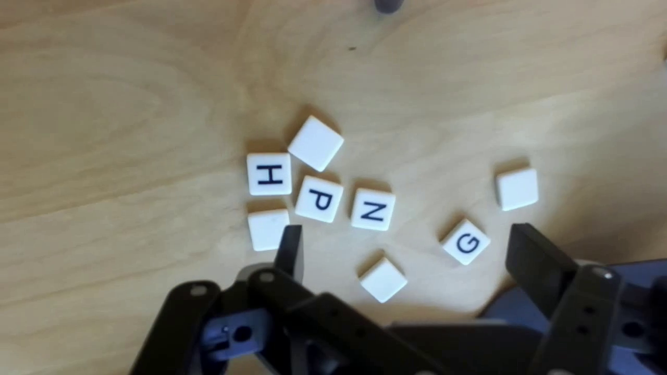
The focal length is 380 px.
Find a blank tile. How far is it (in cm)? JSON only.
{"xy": [383, 280], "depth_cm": 19.5}
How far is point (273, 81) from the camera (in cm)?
16.1
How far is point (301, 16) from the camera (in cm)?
15.4
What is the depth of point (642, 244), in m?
0.209
